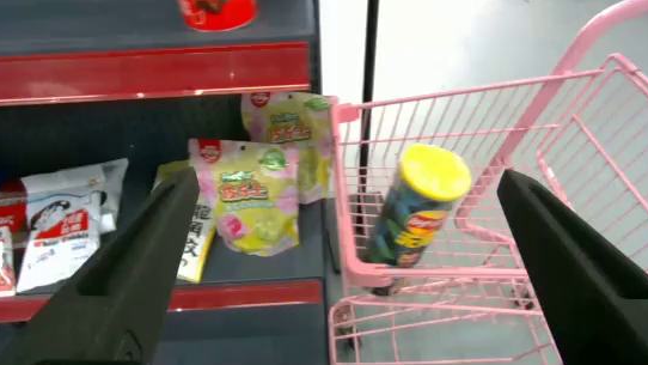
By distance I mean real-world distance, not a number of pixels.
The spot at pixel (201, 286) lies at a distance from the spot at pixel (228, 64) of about 42.6 cm.
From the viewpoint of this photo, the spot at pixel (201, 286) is 64.6 cm away.
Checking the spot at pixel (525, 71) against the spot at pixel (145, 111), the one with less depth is the spot at pixel (145, 111).
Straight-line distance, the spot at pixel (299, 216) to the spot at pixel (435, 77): 177.5 cm.
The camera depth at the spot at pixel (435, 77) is 224.7 cm.
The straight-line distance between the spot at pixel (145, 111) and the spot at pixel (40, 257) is 31.0 cm.
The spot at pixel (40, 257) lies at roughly 65.4 cm from the camera.
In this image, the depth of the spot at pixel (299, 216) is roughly 74.0 cm.
